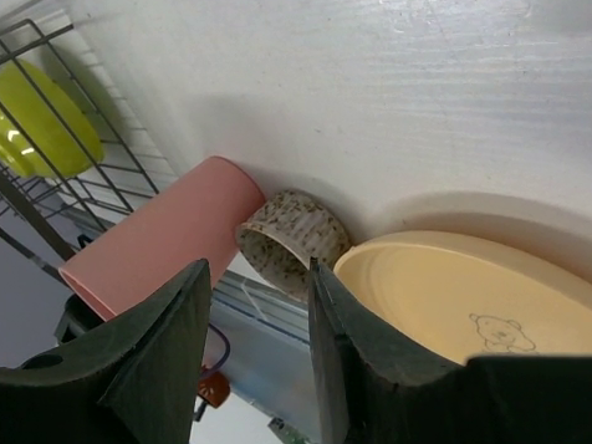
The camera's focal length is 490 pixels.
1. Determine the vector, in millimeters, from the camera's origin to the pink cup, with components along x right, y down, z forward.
[-55, 9, 314]
